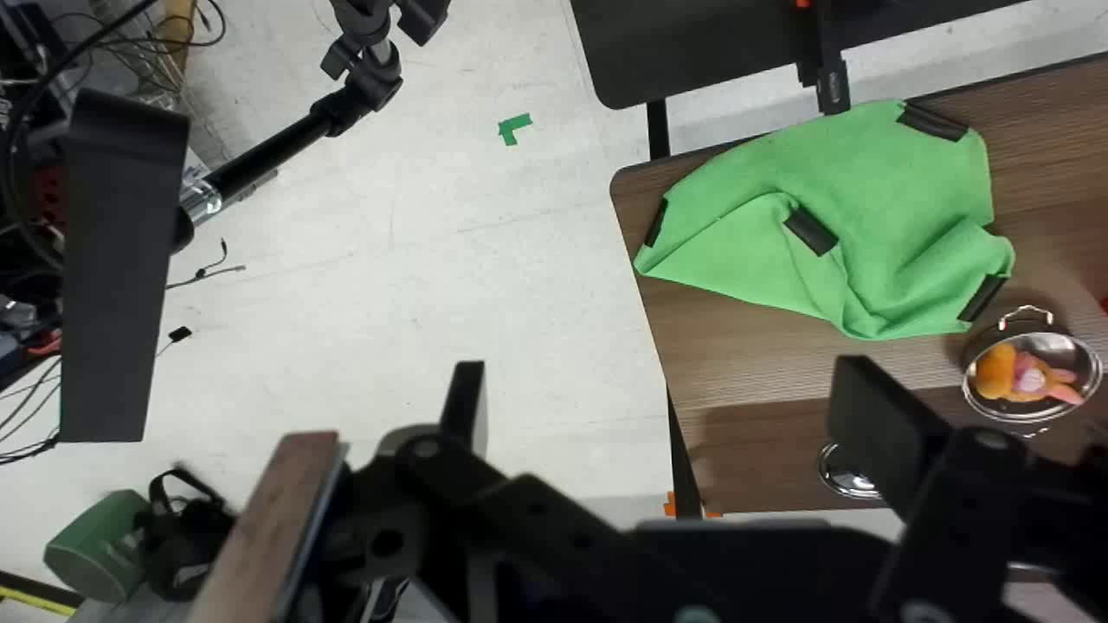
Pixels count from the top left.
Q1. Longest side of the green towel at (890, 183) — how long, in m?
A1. 0.27 metres

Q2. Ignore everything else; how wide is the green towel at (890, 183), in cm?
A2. 19 centimetres

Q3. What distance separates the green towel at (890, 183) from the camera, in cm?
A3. 52 centimetres

